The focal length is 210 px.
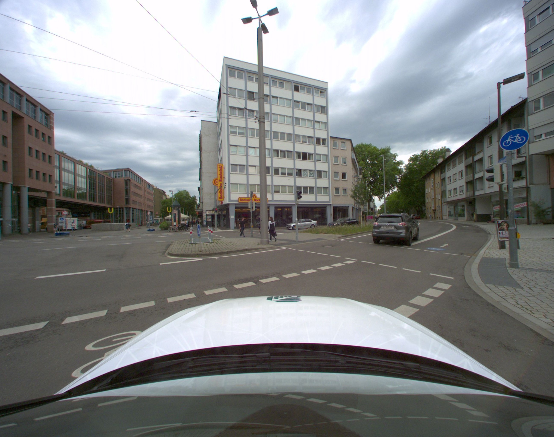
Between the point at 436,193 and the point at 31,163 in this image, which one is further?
the point at 436,193

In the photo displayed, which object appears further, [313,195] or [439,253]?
[313,195]

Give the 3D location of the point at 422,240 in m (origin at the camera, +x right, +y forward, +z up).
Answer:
(8.64, 12.69, -1.41)

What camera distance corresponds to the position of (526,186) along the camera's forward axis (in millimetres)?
21359

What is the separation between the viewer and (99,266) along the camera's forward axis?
23.6ft

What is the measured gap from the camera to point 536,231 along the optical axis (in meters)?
15.5

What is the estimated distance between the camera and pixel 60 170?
45.8 meters

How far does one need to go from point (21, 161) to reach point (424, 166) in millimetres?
95463

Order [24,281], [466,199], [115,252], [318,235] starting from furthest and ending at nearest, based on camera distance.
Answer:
1. [466,199]
2. [318,235]
3. [115,252]
4. [24,281]

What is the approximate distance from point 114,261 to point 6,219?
3416 centimetres

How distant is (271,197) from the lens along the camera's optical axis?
106ft

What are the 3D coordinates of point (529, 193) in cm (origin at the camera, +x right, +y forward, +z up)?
(2597, 2165, 248)

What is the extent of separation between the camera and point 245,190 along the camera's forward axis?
101 ft

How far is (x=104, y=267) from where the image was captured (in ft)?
23.6

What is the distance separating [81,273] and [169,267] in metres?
2.41

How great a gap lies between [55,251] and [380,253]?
1658 centimetres

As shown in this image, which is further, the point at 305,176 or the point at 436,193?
the point at 436,193

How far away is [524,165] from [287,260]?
33.3 meters

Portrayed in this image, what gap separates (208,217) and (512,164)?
152 feet

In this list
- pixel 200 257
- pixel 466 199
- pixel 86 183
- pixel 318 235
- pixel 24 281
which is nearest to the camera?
pixel 24 281

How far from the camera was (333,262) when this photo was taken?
7188 mm

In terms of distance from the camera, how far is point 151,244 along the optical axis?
14.5 metres

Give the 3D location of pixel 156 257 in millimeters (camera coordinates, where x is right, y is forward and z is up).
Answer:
(-5441, 9050, -1744)
